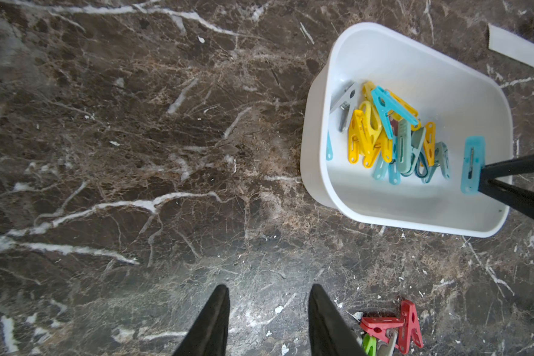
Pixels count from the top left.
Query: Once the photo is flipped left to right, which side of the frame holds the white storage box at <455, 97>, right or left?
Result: left
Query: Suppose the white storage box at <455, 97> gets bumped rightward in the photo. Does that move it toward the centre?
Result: no
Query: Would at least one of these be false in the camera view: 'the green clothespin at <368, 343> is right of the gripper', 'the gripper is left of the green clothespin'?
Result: no
